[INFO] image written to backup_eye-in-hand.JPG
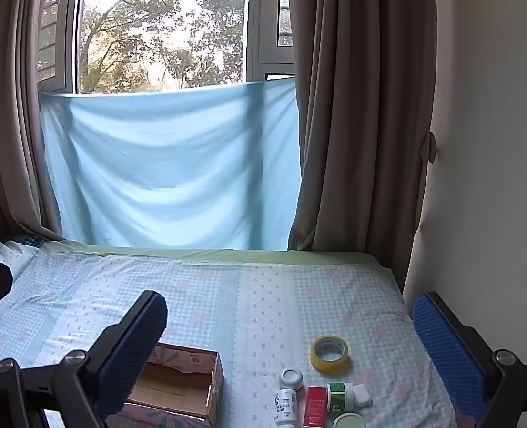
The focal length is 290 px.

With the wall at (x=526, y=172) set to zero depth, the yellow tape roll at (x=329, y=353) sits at 22.8 cm.
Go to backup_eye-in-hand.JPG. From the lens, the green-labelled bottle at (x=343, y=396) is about 50.9 cm away.
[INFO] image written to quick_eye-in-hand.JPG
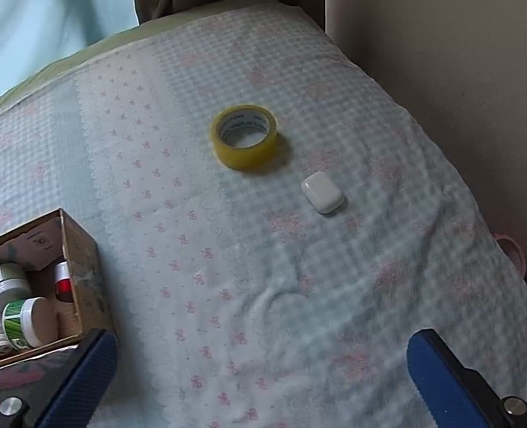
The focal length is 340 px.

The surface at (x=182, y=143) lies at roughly 51.5 cm from the camera.
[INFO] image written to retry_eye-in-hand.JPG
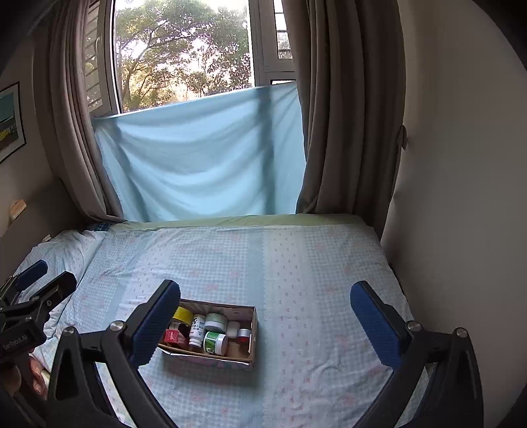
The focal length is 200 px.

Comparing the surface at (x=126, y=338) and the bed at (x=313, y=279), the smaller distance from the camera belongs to the surface at (x=126, y=338).
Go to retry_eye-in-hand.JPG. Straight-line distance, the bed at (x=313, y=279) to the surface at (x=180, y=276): 51.8 cm.
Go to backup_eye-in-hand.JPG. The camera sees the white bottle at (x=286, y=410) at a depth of 50.6 cm.
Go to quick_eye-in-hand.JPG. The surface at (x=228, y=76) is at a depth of 57.8 cm.
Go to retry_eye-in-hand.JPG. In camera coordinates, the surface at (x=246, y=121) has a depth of 91.5 cm.
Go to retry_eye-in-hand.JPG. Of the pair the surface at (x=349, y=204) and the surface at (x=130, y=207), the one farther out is the surface at (x=130, y=207).
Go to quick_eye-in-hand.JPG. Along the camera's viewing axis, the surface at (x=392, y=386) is 33.2 cm out.
